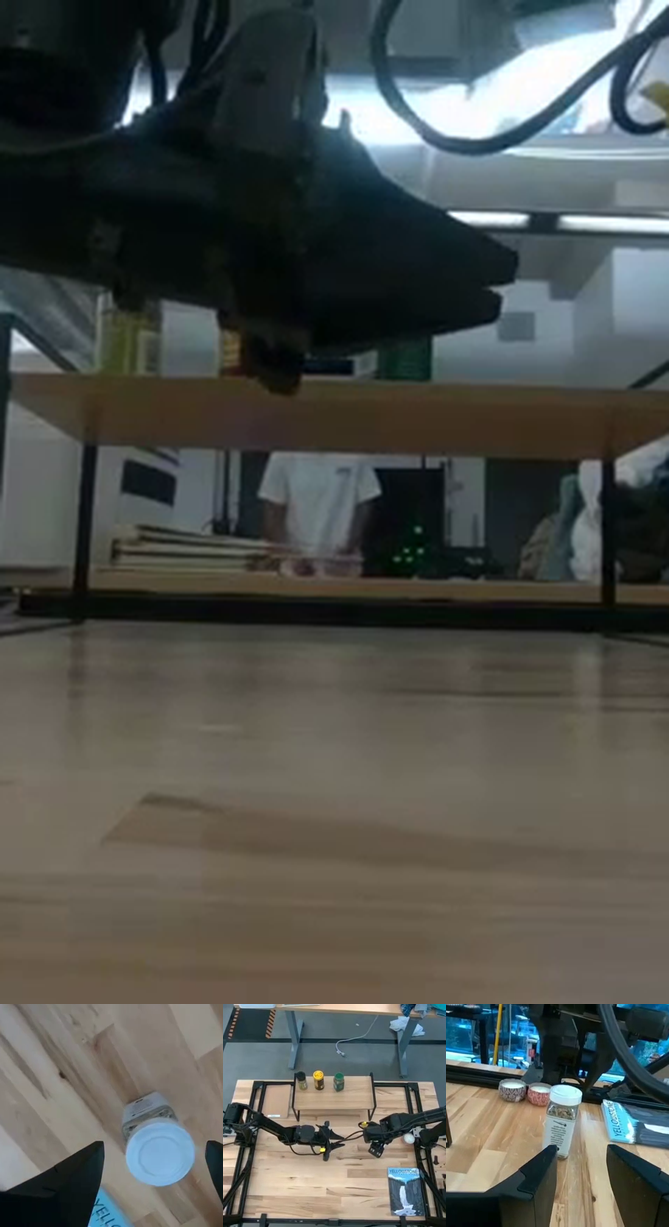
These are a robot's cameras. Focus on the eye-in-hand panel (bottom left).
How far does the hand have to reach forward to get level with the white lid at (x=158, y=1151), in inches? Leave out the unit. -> 0.6
